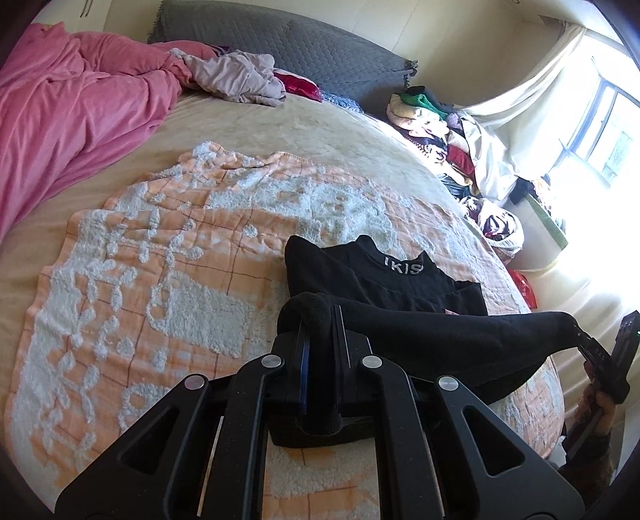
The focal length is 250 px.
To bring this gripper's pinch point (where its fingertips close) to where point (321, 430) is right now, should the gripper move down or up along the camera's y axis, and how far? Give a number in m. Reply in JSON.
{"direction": "down", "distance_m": 0.040}

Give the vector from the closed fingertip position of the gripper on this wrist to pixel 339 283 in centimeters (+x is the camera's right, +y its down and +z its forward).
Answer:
(2.3, -0.3, 14.8)

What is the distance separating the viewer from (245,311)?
0.797 ft

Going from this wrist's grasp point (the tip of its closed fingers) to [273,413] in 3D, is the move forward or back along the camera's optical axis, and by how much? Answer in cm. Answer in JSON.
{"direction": "back", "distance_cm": 6.8}

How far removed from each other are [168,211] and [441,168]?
66.42 inches

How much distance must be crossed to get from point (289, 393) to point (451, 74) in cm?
262.4

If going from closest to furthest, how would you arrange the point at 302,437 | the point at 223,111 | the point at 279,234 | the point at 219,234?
the point at 302,437, the point at 219,234, the point at 279,234, the point at 223,111

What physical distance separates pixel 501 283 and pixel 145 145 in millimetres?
933

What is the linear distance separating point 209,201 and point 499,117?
2.23 metres

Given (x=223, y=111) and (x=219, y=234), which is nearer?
(x=219, y=234)

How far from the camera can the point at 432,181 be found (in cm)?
91.2

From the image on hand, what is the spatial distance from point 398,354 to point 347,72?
1992 millimetres

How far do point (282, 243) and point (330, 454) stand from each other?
0.866ft

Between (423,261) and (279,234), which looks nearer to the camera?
(279,234)

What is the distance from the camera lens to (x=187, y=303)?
8.67 inches

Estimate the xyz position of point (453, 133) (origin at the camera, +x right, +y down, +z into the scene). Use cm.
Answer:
(98.2, -88.7, 144.7)

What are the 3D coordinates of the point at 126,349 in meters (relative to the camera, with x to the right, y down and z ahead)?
(-0.177, 0.087, 0.162)

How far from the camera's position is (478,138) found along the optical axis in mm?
1426

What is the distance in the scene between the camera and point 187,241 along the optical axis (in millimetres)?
265

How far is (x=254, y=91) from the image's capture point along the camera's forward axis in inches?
31.87

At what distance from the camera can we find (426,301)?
340mm

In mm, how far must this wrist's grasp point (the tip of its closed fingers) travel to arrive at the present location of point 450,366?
118

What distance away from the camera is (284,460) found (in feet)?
0.49

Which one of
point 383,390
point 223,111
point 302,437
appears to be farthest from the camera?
point 223,111

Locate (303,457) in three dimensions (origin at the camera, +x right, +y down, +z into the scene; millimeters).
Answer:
(-14, 172, 157)

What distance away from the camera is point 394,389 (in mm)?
62

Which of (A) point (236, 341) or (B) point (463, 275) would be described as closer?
(A) point (236, 341)
